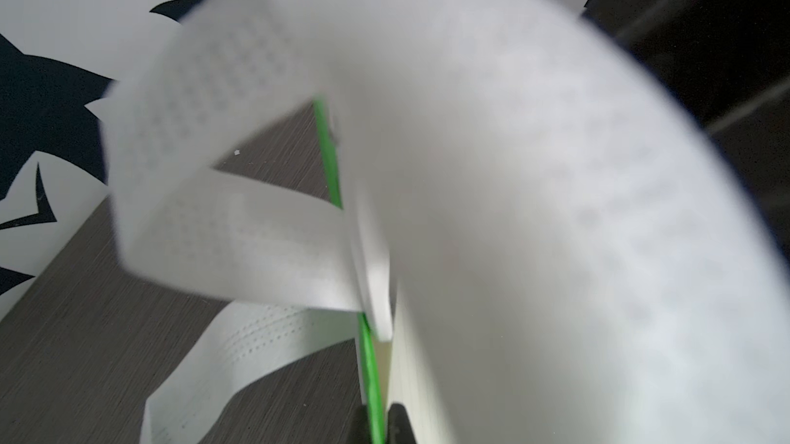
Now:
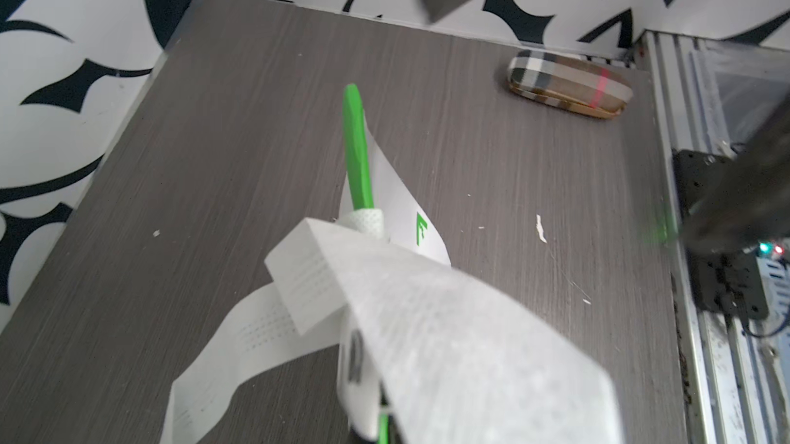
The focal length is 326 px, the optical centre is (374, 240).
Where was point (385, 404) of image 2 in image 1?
moved
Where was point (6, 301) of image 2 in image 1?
[101, 183]
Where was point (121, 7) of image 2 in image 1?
out of view
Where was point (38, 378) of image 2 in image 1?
[117, 252]
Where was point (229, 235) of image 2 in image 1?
[296, 169]
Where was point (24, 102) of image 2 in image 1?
[147, 11]
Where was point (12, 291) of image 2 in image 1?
[107, 175]
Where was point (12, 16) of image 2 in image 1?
out of view
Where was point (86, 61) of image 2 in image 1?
out of view
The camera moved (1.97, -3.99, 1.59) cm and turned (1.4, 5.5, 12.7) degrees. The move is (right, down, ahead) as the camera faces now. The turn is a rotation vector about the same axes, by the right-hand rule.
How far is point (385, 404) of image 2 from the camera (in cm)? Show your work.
Same point in image 1: it moved, so can't triangulate
Estimated depth ≈ 6.6 cm
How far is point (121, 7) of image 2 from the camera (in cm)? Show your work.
Same point in image 1: out of view, so can't triangulate
Estimated depth ≈ 43.2 cm
